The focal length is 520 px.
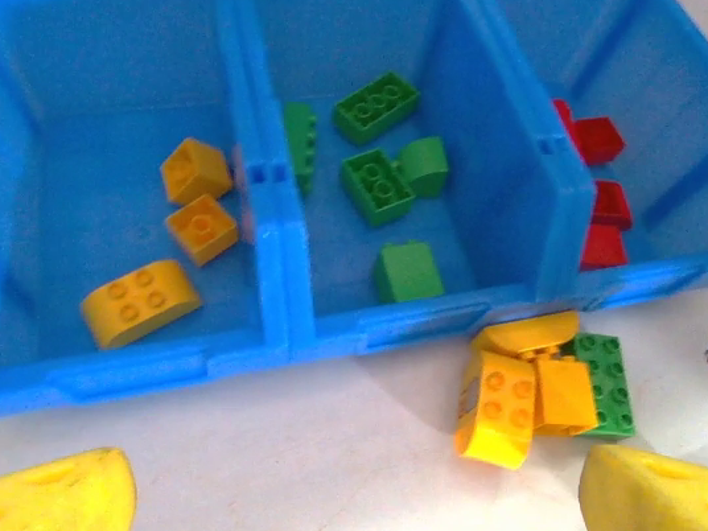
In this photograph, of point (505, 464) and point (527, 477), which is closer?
point (505, 464)

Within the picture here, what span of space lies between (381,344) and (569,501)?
5.71 inches

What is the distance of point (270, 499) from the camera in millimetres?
277

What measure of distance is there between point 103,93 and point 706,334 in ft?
1.504

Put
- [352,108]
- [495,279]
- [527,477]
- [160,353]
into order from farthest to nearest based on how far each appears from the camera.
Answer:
[352,108]
[495,279]
[527,477]
[160,353]

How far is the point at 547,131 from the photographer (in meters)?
0.285

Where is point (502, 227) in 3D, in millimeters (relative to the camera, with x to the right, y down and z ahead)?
(91, -23, 320)

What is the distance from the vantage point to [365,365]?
32.2cm

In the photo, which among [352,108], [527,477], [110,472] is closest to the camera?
[110,472]

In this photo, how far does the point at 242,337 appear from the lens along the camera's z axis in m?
0.259

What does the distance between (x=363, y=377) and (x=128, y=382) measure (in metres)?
0.134

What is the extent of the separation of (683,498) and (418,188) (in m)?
0.320

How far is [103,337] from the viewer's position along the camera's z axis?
28.9 cm

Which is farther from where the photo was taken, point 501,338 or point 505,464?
point 501,338

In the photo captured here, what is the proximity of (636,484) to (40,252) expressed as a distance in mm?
343

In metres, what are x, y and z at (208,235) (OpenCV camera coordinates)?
(-0.092, -0.019, 0.328)

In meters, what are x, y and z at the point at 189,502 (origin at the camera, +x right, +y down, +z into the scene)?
(-0.088, 0.126, 0.270)

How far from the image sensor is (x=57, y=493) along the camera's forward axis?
0.073 meters

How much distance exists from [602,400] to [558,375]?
1.44 inches

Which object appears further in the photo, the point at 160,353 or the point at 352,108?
the point at 352,108

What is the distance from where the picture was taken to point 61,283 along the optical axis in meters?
0.315

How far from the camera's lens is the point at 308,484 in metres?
0.284

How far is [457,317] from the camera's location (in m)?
0.295
